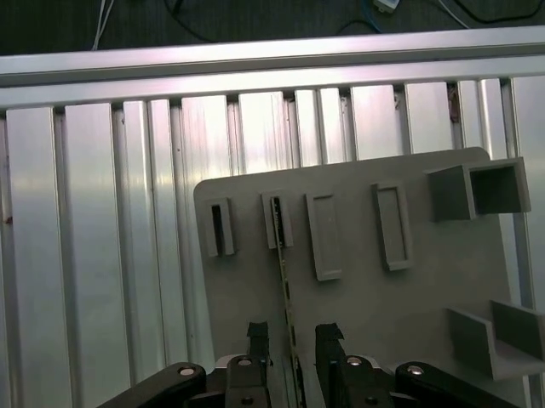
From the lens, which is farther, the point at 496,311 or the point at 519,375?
the point at 496,311

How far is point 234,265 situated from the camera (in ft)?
0.73

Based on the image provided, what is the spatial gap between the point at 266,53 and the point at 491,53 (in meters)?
0.17

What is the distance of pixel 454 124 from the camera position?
0.25m

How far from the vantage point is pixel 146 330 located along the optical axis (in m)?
0.23

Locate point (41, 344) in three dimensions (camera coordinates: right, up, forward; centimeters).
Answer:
(-15.4, -9.1, 22.4)

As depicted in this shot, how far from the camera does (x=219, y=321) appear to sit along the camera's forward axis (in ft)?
0.73

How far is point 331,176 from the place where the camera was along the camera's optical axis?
228 millimetres

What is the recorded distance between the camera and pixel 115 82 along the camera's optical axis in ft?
0.76

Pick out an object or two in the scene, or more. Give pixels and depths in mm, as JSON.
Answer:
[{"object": "grey fixture plate", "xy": [426, 281], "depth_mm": 228}, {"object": "slotted block", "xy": [277, 223], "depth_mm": 207}, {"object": "ribbed bench", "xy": [94, 255], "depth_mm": 228}]

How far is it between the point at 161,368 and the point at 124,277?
66 millimetres

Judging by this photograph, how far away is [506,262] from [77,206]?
0.30 meters

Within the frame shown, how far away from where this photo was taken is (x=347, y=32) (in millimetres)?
1086

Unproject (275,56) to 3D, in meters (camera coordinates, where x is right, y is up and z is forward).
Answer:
(0.003, 0.108, 0.237)

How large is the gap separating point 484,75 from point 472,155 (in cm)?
6.2

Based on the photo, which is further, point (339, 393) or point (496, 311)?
point (496, 311)

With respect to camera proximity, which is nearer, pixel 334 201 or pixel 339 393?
pixel 339 393

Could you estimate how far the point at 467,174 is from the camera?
0.19m
